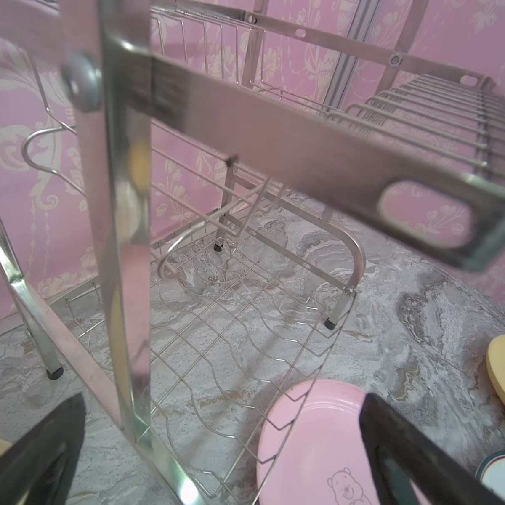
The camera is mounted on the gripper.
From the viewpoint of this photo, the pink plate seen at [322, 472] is 0.30 m away.
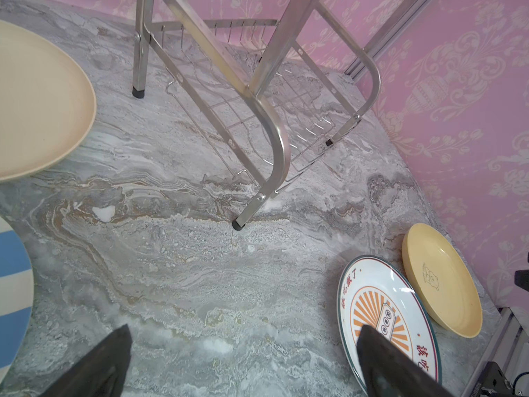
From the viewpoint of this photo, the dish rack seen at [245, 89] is 0.20 m away.
